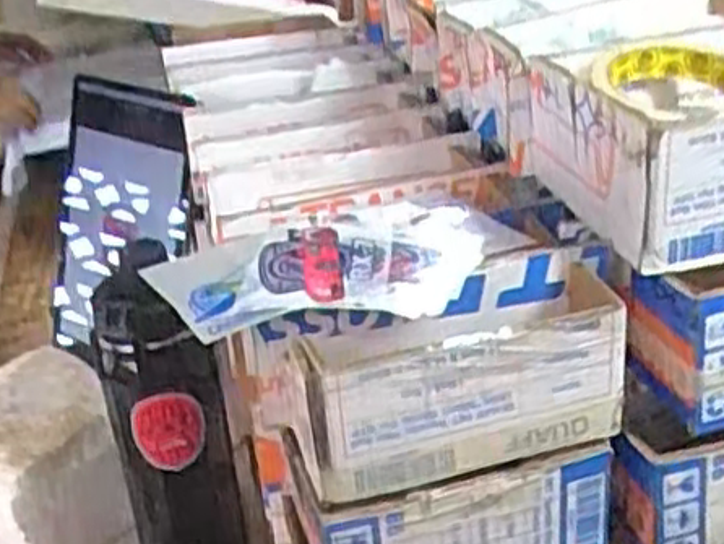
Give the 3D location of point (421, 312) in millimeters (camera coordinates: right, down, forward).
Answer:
(29, 20, 498)

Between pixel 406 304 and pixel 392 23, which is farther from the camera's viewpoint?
pixel 392 23

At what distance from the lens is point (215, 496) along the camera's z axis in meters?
0.851

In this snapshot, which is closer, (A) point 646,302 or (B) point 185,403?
(A) point 646,302

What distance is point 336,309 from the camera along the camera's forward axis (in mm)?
478

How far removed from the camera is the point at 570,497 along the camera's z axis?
0.517 meters

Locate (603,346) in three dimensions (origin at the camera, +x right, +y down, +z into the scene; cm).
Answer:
(11.2, 3.5, 47.7)

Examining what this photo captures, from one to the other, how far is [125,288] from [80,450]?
214 millimetres

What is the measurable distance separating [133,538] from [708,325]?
535 mm

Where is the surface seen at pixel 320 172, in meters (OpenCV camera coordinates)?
(-0.026, -0.064, 0.665)

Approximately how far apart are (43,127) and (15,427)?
2.604 ft

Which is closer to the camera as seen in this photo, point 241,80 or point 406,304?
point 406,304

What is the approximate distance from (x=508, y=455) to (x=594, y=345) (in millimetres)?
68

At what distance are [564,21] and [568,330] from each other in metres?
0.239

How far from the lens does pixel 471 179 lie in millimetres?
618

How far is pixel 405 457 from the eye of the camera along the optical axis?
47.4 cm

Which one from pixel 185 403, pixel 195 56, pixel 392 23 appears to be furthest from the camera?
pixel 195 56

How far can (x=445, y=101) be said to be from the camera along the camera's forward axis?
0.717m

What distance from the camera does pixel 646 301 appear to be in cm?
52.5

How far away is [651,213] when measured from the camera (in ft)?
1.568

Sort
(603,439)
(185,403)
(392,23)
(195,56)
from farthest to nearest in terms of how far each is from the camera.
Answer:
(195,56) > (392,23) > (185,403) > (603,439)

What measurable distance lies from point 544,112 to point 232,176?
0.203m

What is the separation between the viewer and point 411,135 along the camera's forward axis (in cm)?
74.2
